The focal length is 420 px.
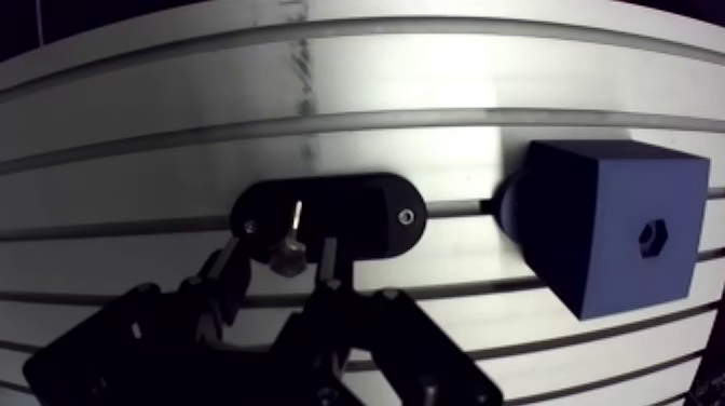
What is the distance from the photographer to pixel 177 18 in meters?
0.192

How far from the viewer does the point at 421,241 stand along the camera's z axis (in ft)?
0.747

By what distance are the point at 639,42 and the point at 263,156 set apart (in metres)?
0.241

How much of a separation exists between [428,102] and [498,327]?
14.5 centimetres

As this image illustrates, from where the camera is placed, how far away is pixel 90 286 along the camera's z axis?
23.4 centimetres

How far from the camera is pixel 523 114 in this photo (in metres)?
0.215

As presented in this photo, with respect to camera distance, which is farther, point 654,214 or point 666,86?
point 666,86

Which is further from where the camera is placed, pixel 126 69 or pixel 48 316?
pixel 48 316

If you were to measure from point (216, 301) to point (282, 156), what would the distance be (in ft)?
0.325

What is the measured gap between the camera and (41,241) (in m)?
0.225

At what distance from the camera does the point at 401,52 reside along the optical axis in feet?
0.654

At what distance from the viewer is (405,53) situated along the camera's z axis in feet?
0.655

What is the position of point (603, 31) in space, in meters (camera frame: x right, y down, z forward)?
(0.148, -0.110, 0.200)

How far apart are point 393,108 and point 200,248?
134 millimetres

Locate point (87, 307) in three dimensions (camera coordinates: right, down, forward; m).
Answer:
(-0.189, 0.065, 0.240)

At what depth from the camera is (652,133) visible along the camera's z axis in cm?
21.1

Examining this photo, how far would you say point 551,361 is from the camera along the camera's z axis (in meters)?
0.255

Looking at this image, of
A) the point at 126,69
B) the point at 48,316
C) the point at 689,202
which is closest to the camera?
the point at 689,202

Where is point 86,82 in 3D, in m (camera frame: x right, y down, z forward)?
(-0.162, -0.078, 0.198)

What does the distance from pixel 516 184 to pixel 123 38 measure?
23.5cm

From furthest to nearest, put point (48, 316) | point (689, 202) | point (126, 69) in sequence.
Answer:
point (48, 316) → point (126, 69) → point (689, 202)

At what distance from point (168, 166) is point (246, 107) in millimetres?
56

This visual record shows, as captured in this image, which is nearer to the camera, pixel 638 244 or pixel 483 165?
pixel 638 244
